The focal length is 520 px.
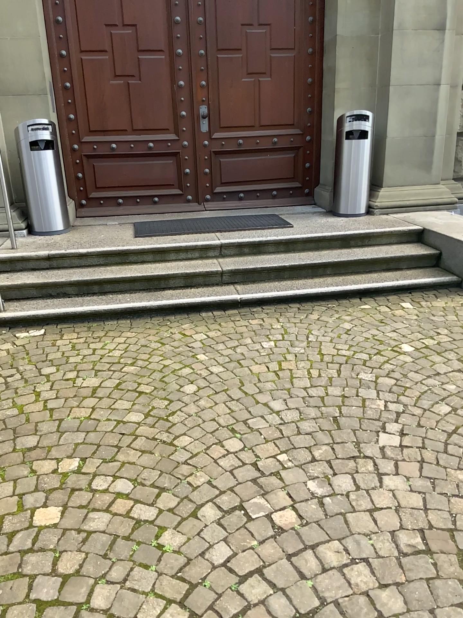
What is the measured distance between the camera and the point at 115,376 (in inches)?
118

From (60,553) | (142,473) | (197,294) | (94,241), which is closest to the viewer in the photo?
(60,553)

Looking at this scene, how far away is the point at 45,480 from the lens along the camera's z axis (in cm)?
216

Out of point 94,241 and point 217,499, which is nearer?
point 217,499

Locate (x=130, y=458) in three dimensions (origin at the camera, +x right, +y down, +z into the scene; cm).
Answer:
(-44, 69, 228)

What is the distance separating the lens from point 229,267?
4340 mm

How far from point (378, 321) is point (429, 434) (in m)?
1.40

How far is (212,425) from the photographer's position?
252cm

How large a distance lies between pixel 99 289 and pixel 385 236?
8.39 feet

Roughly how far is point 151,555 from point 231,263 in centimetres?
289

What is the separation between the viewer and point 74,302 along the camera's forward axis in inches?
156

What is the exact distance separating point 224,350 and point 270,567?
1696 millimetres

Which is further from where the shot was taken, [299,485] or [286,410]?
[286,410]

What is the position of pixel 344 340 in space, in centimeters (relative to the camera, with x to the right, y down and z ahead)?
(75, 25, 338)

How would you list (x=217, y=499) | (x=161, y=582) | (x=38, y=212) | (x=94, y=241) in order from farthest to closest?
(x=38, y=212) → (x=94, y=241) → (x=217, y=499) → (x=161, y=582)

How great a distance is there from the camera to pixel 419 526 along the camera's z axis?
1.86m

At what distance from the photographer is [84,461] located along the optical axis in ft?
7.44

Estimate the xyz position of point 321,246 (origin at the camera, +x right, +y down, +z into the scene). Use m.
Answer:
(0.81, -0.51, 4.65)

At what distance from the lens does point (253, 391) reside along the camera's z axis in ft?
9.23

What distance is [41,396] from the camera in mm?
2809

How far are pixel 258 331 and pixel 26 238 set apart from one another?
92.7 inches

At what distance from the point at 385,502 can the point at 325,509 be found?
237 mm
